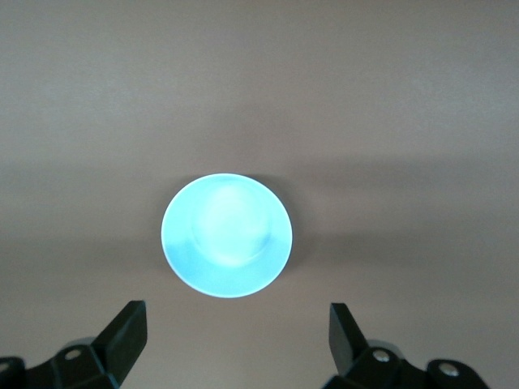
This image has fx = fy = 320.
Q1. If I'm looking through this camera, how far away is the blue bowl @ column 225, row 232?
A1. 32.7 centimeters

Q2. aligned with the blue bowl within 4 centimeters? True or false?
A2. true

